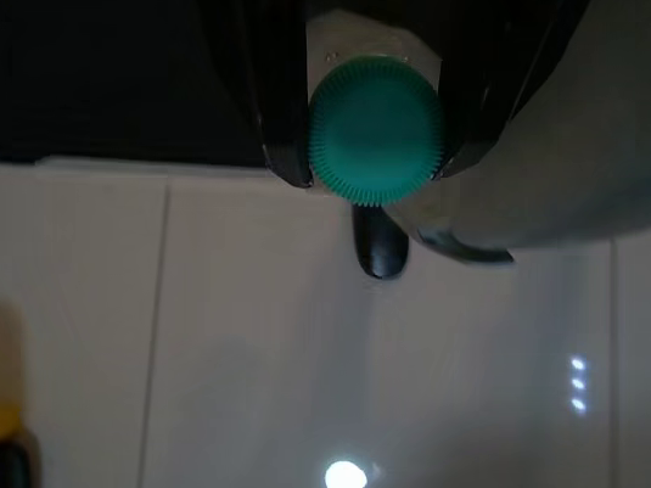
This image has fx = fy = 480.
Operator: Need to know the nearer one: the surface at 183,290 or the green cap near 375,122. Answer in a sentence.
Robot: The green cap near 375,122 is nearer.
Operator: What is the direct line distance between the green cap near 375,122 and the surface at 302,177? Tell me briefly.
Robot: Straight line: 0.017 m.
Operator: Please give distance of the surface at 183,290 from the surface at 493,113. Answer in a sentence.
Robot: That's roughly 0.548 m.
Operator: I need to know: is the surface at 161,400 nearer the camera than the surface at 365,74 is? Answer yes or no.
Robot: no
